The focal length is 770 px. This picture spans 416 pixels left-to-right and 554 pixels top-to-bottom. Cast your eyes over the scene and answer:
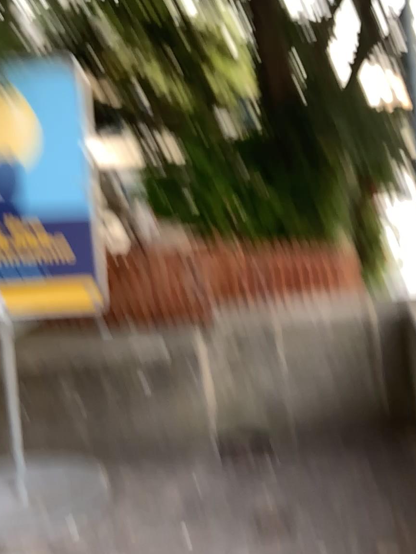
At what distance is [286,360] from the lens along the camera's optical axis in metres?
4.55

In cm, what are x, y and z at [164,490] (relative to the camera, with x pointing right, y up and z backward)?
(-22, -111, -408)

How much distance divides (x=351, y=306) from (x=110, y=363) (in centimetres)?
147

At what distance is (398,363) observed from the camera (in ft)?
14.4

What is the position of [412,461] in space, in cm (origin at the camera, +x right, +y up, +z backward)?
(106, -96, -395)

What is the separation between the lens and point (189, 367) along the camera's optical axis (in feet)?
15.2

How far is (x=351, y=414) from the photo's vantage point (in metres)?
4.54

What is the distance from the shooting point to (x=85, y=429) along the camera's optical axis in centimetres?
475

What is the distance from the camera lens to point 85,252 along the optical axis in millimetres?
4114

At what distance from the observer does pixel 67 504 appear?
4.03m

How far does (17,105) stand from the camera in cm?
401

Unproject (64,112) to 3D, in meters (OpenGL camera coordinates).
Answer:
(-0.73, 0.84, -3.97)

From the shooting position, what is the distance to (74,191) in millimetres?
4041
